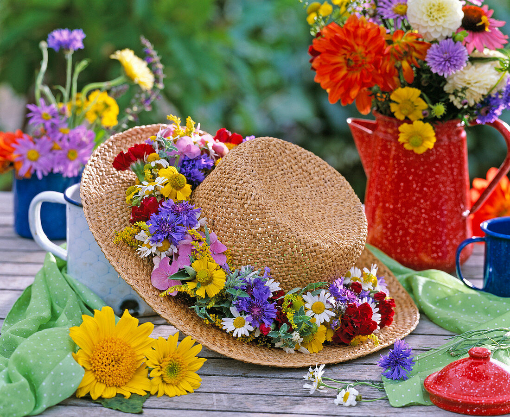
Query: What would you say the width of the orange dahlia at x=352, y=62 is? A rough figure will do.
Result: Around 11 centimetres
Query: The orange dahlia at x=352, y=62 — depth? A rough figure will do.
Result: Around 94 centimetres
Query: Based on this photo, what's the distance between the orange dahlia at x=352, y=62 and the straw hat at x=257, y=231? A rough figure will do.
Result: Around 24 centimetres
Query: Give the true size of the straw hat along its longest axis. A rough figure will do.
Result: Around 37 centimetres
